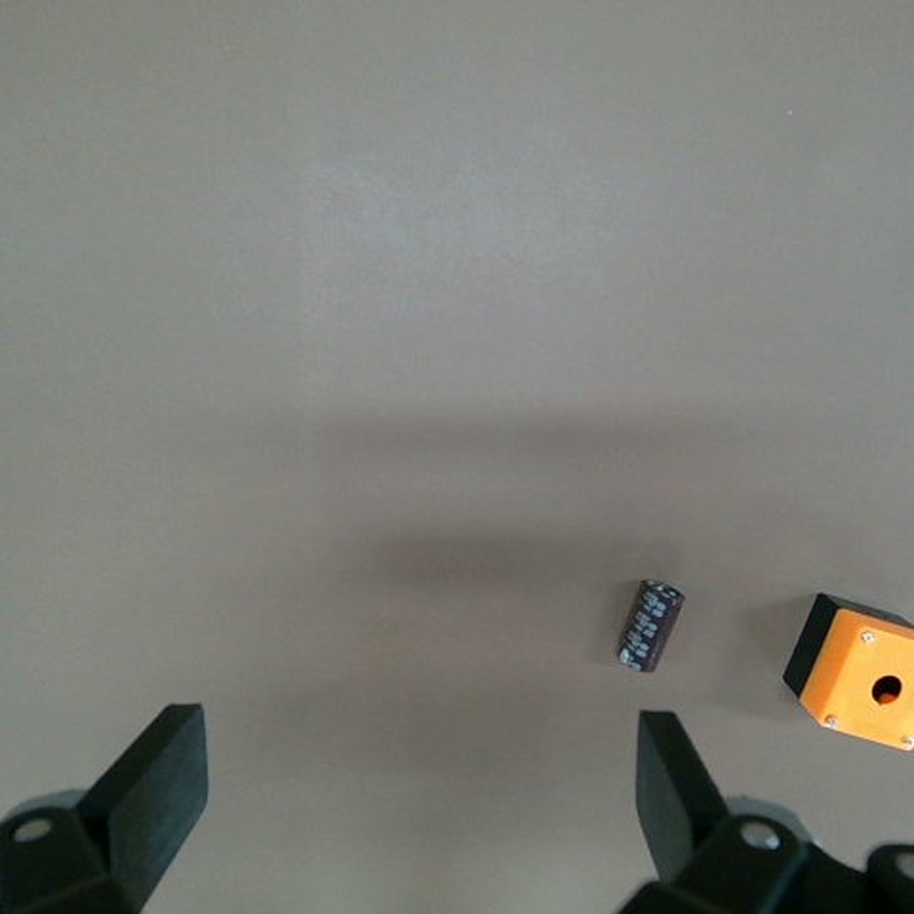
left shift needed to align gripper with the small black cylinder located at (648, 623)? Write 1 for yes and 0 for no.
0
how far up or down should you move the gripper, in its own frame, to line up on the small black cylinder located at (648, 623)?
down 9.9 cm
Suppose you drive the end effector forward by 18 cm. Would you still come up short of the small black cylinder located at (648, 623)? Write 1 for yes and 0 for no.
1
